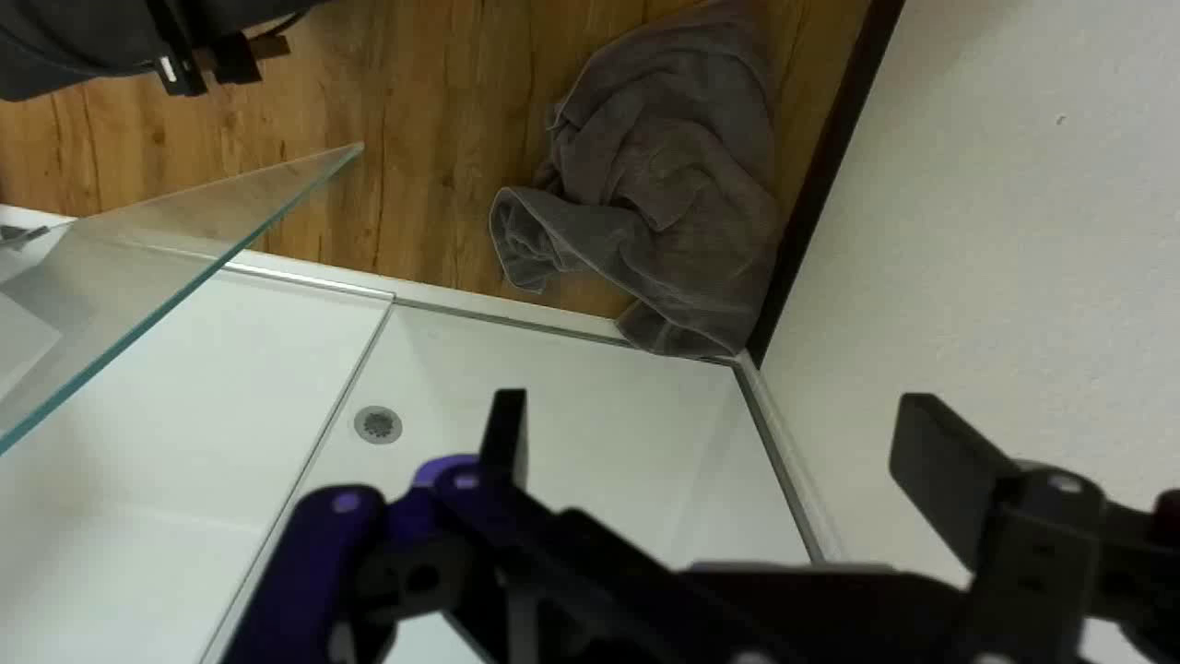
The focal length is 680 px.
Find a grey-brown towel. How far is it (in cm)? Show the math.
Pixel: (682, 203)
Edge pixels: (500, 189), (773, 175)
Span in the image = sqrt((773 - 500)^2 + (189 - 175)^2) = 273 px
True span ≈ 52.4 cm
Distance from the camera = focal length * true span / span in the image = 680 * 52.4 / 273 = 130.5 cm
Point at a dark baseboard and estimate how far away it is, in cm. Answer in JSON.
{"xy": [820, 185], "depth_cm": 133.1}
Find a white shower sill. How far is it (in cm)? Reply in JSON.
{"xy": [479, 304], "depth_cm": 146.6}
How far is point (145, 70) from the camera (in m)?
0.500
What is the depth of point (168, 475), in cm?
106.4
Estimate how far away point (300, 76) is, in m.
1.209
